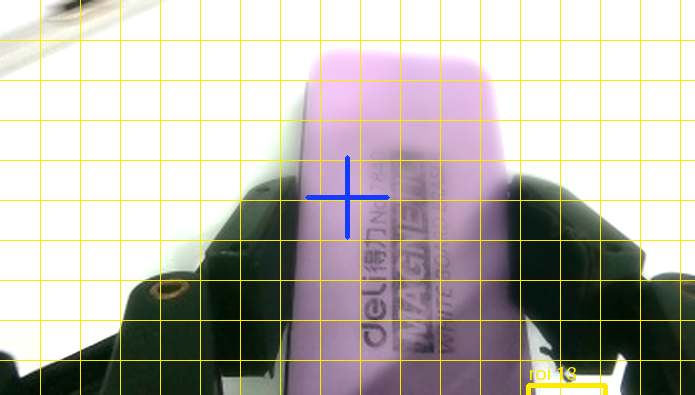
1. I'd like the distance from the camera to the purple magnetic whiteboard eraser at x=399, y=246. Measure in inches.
approximately 3.4 inches
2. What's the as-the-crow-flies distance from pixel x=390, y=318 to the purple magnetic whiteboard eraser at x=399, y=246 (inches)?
approximately 0.6 inches
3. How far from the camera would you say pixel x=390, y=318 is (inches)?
approximately 3.2 inches
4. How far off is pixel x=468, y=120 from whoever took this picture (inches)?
approximately 3.9 inches
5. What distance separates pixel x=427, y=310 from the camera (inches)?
approximately 3.2 inches
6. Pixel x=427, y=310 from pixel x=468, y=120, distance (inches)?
approximately 1.8 inches
